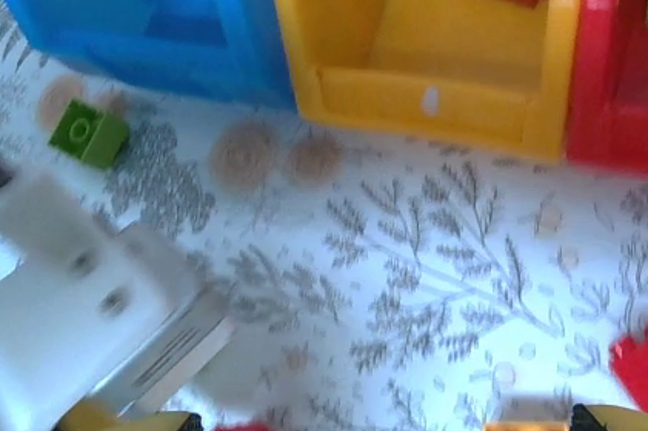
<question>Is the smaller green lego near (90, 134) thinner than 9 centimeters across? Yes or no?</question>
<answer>yes</answer>
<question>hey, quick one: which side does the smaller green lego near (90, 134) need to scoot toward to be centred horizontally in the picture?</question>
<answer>right</answer>
